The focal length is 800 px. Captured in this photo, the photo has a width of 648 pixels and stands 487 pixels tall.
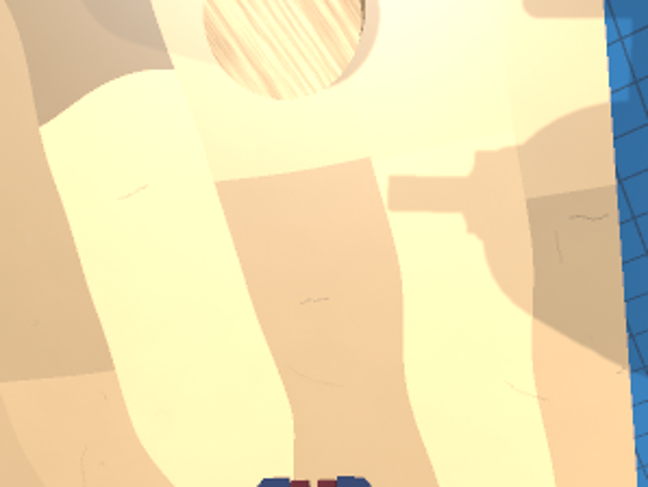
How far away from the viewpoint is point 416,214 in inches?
11.15

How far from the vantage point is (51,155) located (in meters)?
0.29

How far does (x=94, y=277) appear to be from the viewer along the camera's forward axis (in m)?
0.30

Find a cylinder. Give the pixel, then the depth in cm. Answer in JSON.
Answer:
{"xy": [283, 14], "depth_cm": 23.8}

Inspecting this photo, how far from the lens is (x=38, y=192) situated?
0.29 meters

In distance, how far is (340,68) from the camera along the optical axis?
0.24m

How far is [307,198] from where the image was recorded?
28.5cm

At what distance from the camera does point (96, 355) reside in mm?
318

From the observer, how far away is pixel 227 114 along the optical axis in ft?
0.91
